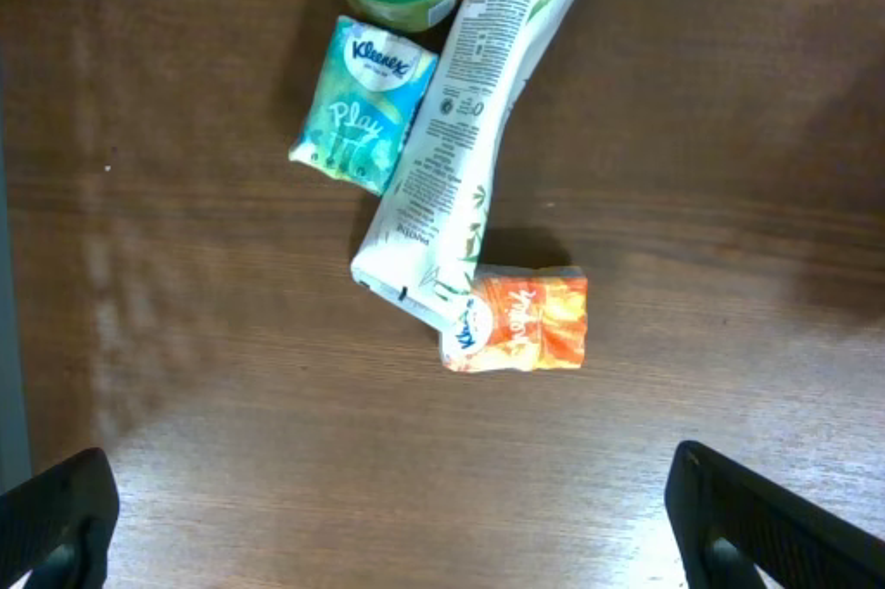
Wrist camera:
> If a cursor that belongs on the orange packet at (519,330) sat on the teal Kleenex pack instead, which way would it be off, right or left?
left
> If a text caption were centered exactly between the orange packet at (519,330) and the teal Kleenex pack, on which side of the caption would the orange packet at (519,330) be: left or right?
right
